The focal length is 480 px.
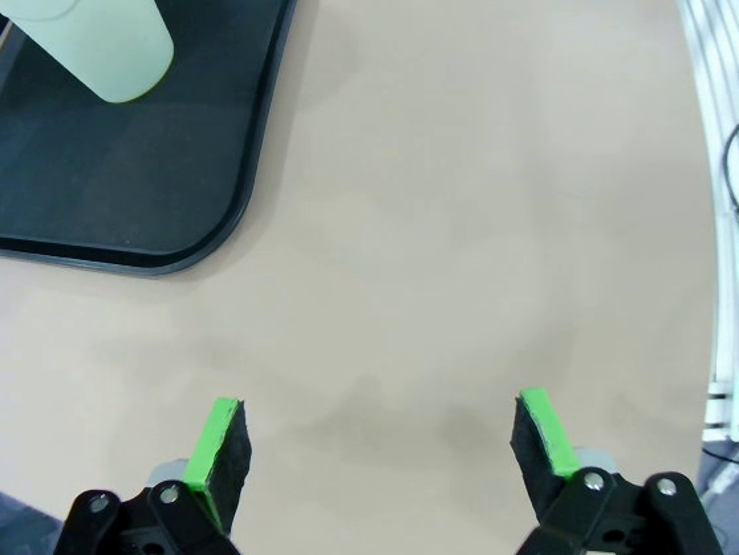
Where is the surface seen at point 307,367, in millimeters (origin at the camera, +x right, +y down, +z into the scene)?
(-34, 49, 260)

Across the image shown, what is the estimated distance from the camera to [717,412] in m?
0.382

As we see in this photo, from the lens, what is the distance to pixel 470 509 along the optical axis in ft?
0.805

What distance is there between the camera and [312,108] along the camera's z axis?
0.936 feet

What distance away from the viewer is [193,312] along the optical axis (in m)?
0.266

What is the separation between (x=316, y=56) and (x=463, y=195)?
0.439 ft

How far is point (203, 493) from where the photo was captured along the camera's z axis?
0.095 metres

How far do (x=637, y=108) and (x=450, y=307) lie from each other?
0.641ft

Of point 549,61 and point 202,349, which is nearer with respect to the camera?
point 202,349

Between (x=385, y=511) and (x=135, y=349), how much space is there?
17.2 cm

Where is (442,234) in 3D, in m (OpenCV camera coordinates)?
(0.041, -0.025, 0.271)

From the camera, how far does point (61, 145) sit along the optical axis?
282 millimetres

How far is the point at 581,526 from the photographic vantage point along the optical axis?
77 mm

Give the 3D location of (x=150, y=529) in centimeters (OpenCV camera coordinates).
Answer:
(-4.6, 5.2, 8.4)

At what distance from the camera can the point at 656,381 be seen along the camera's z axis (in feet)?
0.833

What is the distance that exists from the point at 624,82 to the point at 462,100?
0.124 metres

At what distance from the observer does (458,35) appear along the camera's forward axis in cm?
29.3

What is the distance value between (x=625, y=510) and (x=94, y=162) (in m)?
0.332

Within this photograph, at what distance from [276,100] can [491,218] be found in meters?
0.152

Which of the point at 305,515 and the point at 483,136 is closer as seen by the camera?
the point at 305,515

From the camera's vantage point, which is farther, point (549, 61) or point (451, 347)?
point (549, 61)
